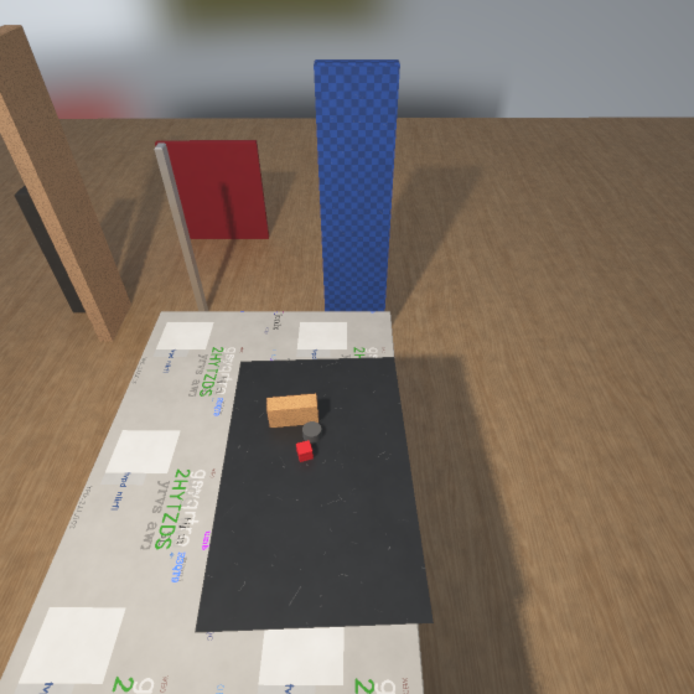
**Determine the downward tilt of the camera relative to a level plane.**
44°.

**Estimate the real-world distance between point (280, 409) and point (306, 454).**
112 mm.

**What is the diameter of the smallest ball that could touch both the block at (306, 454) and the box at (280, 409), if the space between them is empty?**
63 mm.

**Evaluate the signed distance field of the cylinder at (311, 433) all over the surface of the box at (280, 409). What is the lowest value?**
10 mm.

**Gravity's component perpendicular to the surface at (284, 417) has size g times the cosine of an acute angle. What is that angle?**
90°.

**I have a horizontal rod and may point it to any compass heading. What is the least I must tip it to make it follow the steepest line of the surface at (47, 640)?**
0°.

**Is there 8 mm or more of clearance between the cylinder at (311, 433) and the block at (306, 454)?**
Yes.

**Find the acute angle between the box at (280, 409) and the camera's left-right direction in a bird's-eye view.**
6°.

